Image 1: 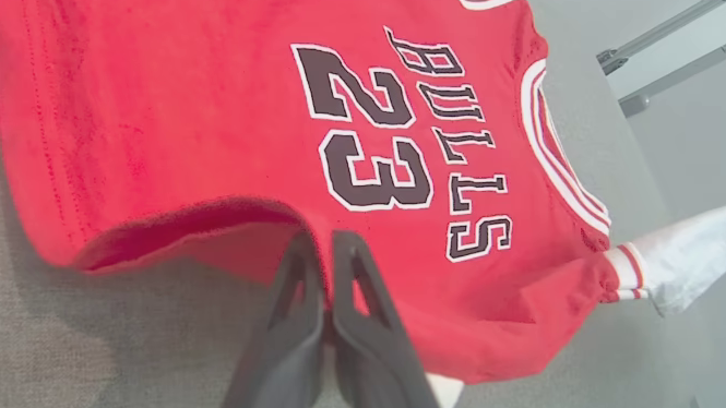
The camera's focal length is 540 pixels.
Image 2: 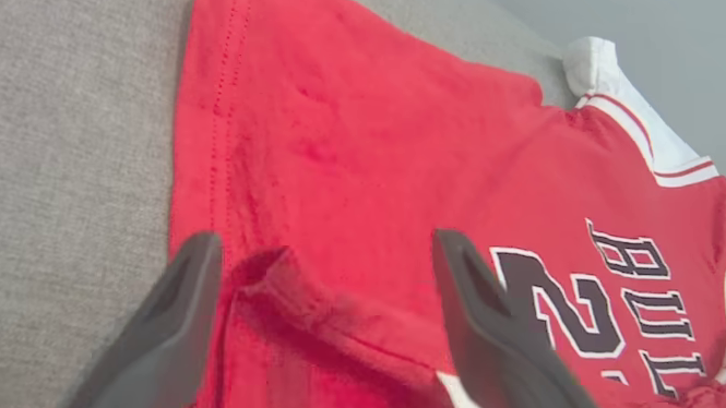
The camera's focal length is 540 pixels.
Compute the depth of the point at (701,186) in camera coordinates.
About 39.8 centimeters

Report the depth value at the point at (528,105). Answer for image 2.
About 28.4 centimeters

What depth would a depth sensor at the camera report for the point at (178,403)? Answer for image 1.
About 18.3 centimeters

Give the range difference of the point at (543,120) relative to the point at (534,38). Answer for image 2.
About -11.0 centimeters

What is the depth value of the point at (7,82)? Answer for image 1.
About 17.2 centimeters

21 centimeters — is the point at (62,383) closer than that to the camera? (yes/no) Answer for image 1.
Yes

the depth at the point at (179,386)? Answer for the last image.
About 7.7 centimeters

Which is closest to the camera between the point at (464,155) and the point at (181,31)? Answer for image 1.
The point at (181,31)

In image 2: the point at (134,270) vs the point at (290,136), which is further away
The point at (290,136)

